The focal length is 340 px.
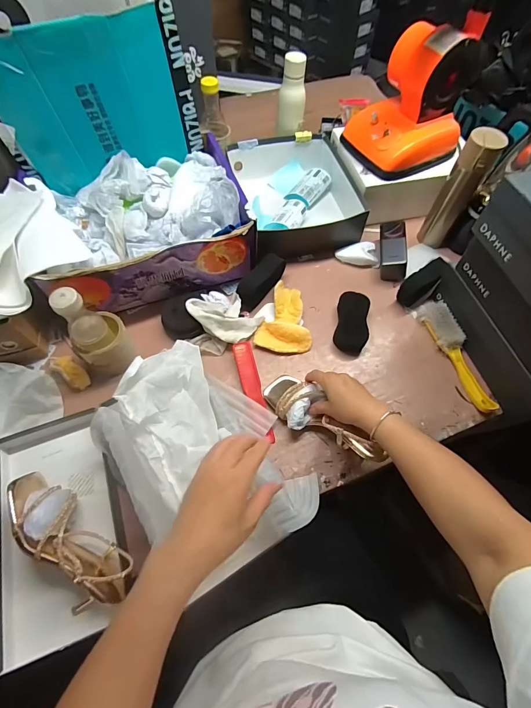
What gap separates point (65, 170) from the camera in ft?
2.347

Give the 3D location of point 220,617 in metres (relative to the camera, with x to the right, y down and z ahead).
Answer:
(-0.059, 0.348, 0.447)

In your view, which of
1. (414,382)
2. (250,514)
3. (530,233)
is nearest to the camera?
(250,514)

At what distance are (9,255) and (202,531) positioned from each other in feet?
1.819

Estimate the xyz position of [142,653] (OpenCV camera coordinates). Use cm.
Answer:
(-9.5, 23.2, 26.2)

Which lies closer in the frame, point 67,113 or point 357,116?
point 67,113

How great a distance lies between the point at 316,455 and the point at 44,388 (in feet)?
1.524

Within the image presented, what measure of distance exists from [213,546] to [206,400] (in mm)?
223

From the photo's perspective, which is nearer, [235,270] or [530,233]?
[530,233]

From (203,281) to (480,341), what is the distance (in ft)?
1.777

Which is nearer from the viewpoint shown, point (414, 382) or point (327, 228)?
point (414, 382)

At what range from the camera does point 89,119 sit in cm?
63.9

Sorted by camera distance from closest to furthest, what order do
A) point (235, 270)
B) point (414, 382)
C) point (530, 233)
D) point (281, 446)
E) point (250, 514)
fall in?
point (250, 514), point (530, 233), point (281, 446), point (414, 382), point (235, 270)

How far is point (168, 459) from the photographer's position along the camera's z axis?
1.353ft

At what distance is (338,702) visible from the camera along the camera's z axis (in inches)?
9.57

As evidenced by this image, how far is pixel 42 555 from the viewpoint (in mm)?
444

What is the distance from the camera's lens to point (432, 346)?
2.167 feet

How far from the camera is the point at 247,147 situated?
2.736 feet

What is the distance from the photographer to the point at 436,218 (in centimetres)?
74.3

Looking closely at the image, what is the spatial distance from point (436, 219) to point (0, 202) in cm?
87.9

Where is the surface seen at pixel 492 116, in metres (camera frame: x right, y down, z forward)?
(0.554, -0.580, 0.829)

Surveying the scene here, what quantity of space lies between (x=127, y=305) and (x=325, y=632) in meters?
0.614

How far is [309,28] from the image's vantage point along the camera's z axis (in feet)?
6.385
